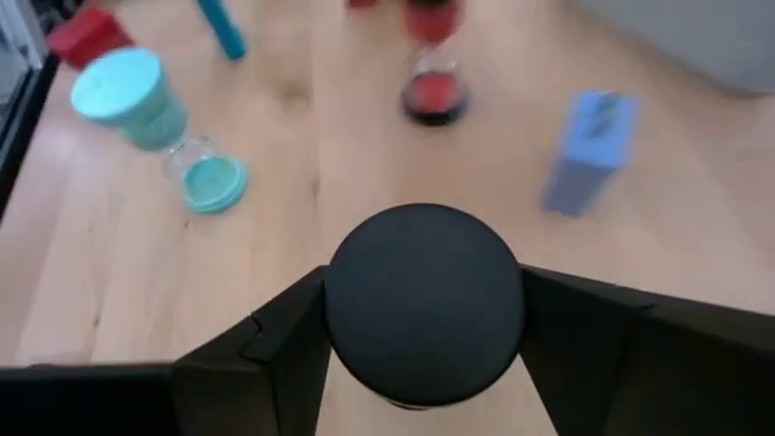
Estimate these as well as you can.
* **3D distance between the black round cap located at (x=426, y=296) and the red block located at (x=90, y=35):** 326 millimeters.
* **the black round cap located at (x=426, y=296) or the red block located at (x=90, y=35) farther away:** The red block.
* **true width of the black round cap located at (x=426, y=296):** 43 millimeters.
